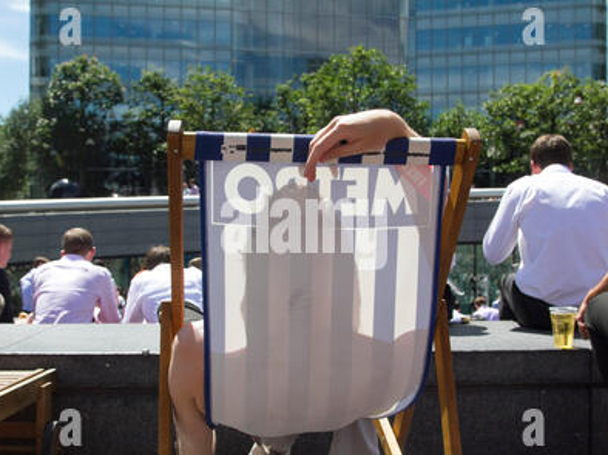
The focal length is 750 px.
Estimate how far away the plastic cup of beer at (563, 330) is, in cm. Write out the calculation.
Edge pixels: (563, 306), (563, 349)
Physical size: about 17.7 cm
Size in the image = 349 - 306 = 43 px
Distance = focal length * physical size / size in the image = 750 * 17.7 / 43 = 308.7 cm
